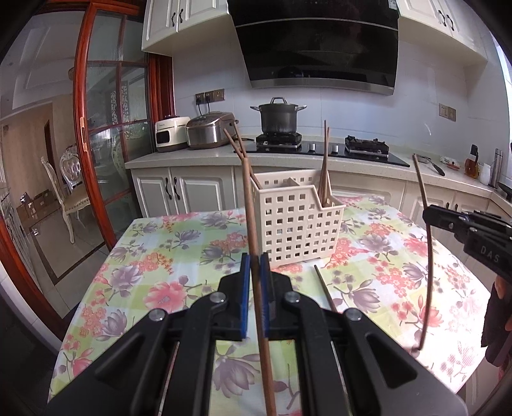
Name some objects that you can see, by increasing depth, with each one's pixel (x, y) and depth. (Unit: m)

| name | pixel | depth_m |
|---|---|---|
| white plastic basket | [293, 226] | 0.300 |
| black gas stove | [373, 151] | 0.808 |
| black cooking pot | [277, 118] | 0.891 |
| silver rice cooker | [205, 131] | 1.035 |
| white rice cooker | [171, 134] | 1.122 |

